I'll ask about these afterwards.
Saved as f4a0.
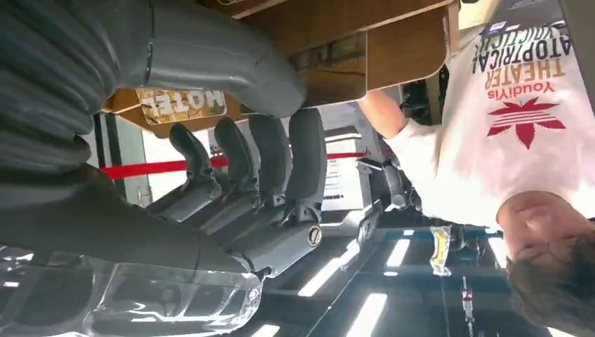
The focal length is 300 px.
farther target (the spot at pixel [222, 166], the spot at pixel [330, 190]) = The spot at pixel [330, 190]
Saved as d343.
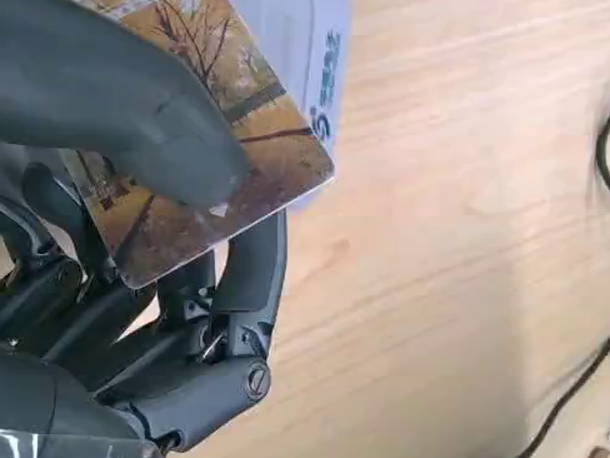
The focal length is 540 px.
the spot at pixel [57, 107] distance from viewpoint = 0.07 m
